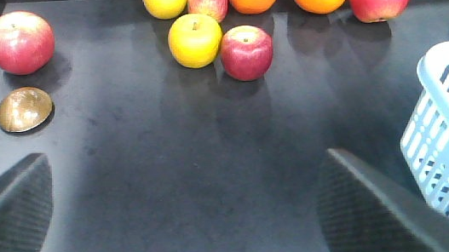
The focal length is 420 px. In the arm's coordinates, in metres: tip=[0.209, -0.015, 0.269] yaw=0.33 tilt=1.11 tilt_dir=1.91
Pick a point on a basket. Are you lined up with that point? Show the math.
Basket: pixel (434, 142)
Going straight down, the gripper lands: below the picture
Gap right in the picture ≈ 0.257 m
Gap up in the picture ≈ 0.180 m
Picture right, in the arm's axes = (cos(yaw), sin(yaw)) = (cos(0.33), sin(0.33)) = (0.946, 0.324)
Picture up, in the arm's axes = (-sin(yaw), cos(yaw)) = (-0.324, 0.946)
Move = gap right × picture right + gap up × picture up = 0.257 × (0.946, 0.324) + 0.180 × (-0.324, 0.946) = (0.185, 0.254) m
Target = tip + move = (0.209, -0.015) + (0.185, 0.254) = (0.394, 0.239) m
Distance to move = √(0.185² + 0.254²) = 0.314 m
Lined up (within 0.02 m)? 0.314 ≥ 0.02, so no
